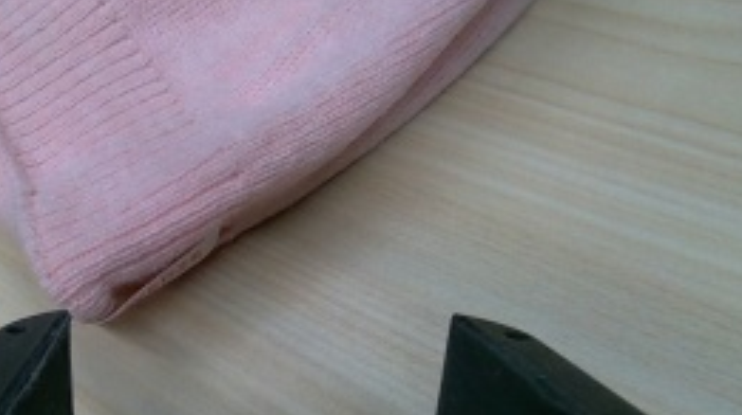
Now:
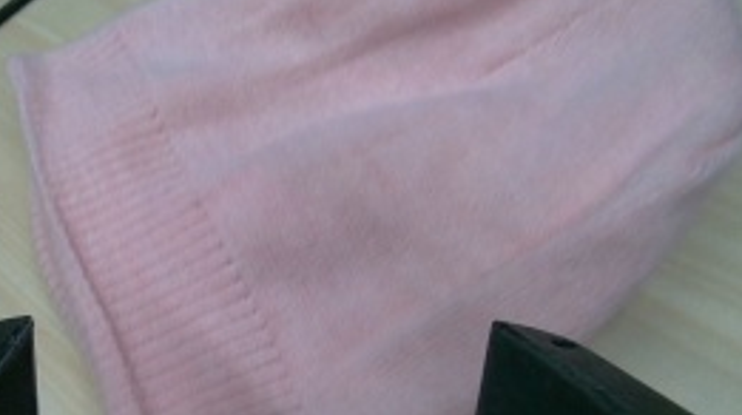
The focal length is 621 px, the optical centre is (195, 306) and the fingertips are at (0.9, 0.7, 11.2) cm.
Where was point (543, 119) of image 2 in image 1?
out of view
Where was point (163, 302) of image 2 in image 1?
[34, 59]
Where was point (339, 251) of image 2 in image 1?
out of view
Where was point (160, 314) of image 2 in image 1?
[32, 71]
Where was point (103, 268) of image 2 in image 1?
out of view
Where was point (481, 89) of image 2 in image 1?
out of view
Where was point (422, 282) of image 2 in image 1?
out of view
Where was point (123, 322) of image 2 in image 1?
out of view
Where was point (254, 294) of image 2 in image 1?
[134, 33]
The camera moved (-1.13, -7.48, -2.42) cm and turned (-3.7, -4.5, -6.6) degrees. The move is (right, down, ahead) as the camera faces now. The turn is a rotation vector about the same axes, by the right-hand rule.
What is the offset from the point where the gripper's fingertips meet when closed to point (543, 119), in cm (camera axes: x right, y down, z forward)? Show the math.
In image 1: out of view, so can't triangulate
Depth by eye ≈ 16.8 cm
Right of the camera = (x − centre x) × depth ÷ focal length = (543 − 195) × 16.8 ÷ 621 = 9.4 cm
Down from the camera = (y − centre y) × depth ÷ focal length = (119 − 306) × 16.8 ÷ 621 = -5.1 cm
Offset = (right, down, depth) − fingertips = (9.4, -5.1, 16.8) − (0.9, 0.7, 11.2) = (8.5, -5.8, 5.6) cm
Would the fingertips close on that exact spot? no
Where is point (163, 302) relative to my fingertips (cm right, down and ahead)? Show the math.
In image 1: (34, 59)
Lens distortion: small
Corrected for the turn = (34, 59) rotated by (3.7, 4.5, 6.6) degrees = (113, 1)
Parallax in y = 1 − 302 = -301 px
Pixels from centre = 1 − 306 = -305 px
Depth = (focal length × move down − pixels from centre × move ahead) ÷ parallax = (621 × (-7.48) − (-305) × (-2.42)) ÷ (-301) = (-4645.08 − 738.1) ÷ (-301) = -5383.18 ÷ (-301) = 17.9 cm
Right of the camera = (x − centre x) × depth ÷ focal length = (163 − 195) × 17.9 ÷ 621 = -0.9 cm
Down from the camera = (y − centre y) × depth ÷ focal length = (302 − 306) × 17.9 ÷ 621 = -0.1 cm
Offset = (right, down, depth) − fingertips = (-0.9, -0.1, 17.9) − (0.9, 0.7, 11.2) = (-1.8, -0.8, 6.7) cm
Would the fingertips close on that exact spot? no
